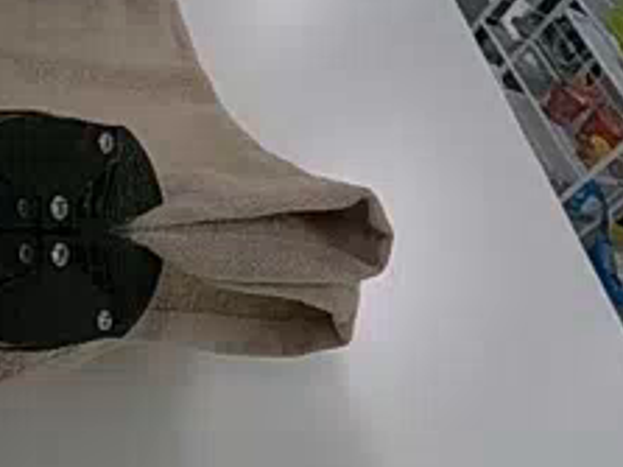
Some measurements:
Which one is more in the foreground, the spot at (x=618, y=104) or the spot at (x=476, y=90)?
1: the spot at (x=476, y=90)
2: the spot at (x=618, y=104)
1
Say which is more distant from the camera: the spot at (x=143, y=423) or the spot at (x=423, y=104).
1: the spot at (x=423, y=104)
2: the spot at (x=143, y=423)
1
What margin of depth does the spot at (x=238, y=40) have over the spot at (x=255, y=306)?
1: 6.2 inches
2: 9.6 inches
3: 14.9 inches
1
